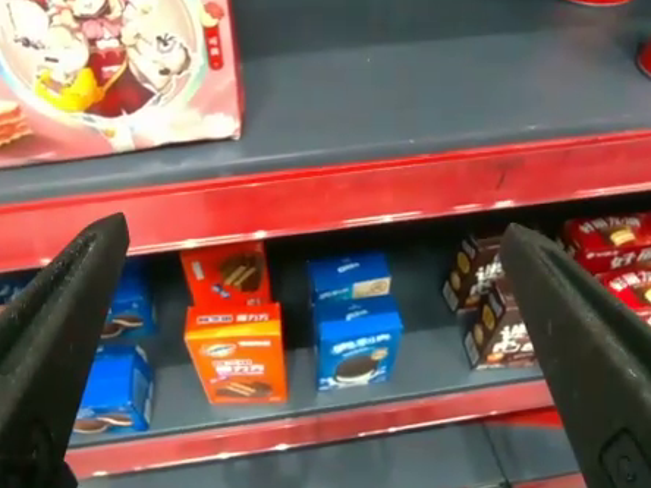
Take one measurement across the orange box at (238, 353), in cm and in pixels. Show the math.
True size ≈ 9.7 cm
Edge pixels: (191, 355), (284, 352)
Apparent size = √((284 − 191)² + (355 − 352)²) = 93 px
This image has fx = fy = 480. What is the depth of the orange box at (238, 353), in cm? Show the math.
Distance = focal length × true size / apparent size = 480 × 9.7 / 93 = 50.1 cm
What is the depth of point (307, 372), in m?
0.622
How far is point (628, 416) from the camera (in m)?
0.079
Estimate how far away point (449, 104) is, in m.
0.316
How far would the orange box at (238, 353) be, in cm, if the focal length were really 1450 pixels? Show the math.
Distance = focal length × true size / apparent size = 1450 × 9.7 / 93 = 151.2 cm
